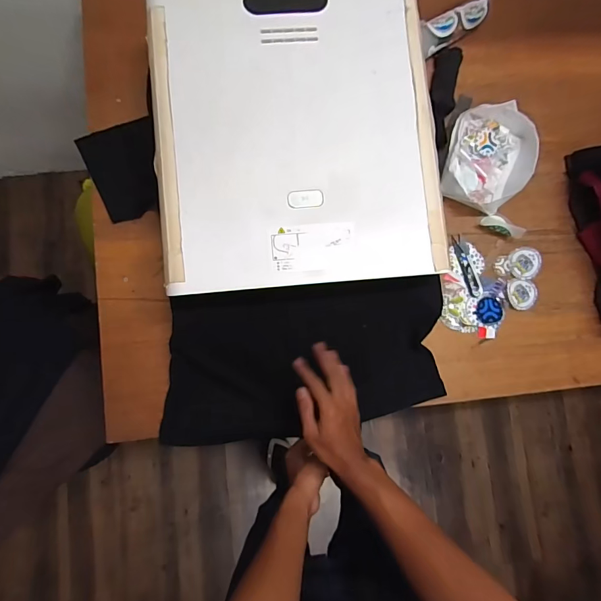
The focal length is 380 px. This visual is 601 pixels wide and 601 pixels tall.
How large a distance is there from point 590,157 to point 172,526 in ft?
5.17

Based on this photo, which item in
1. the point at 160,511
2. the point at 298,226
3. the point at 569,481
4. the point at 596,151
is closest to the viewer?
the point at 298,226

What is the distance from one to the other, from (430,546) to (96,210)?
2.328ft

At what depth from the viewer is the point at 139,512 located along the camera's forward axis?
4.205 feet

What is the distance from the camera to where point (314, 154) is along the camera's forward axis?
54.9cm

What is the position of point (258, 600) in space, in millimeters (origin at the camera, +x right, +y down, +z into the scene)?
(-45, 312, 374)

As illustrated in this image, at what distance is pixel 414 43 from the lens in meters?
0.59

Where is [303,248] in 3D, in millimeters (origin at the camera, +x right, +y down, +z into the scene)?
(2, -69, 528)

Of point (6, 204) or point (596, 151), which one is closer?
point (596, 151)

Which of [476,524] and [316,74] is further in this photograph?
[476,524]

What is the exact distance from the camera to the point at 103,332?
0.63 m

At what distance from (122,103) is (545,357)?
0.91 m

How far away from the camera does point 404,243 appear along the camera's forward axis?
1.769ft

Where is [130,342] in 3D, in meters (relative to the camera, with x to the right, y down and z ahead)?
(-0.296, 0.075, 0.639)

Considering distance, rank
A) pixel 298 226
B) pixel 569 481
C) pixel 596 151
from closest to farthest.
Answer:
pixel 298 226
pixel 596 151
pixel 569 481

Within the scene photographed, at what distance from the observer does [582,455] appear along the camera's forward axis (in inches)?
58.65

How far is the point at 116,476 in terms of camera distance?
1.29 meters

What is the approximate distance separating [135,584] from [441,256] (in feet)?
4.99

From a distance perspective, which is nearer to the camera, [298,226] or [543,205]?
[298,226]

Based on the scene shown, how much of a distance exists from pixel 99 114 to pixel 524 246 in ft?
2.70

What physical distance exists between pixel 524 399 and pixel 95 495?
64.07 inches

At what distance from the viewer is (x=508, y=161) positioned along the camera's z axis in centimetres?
75.9

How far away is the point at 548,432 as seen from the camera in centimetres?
148.1
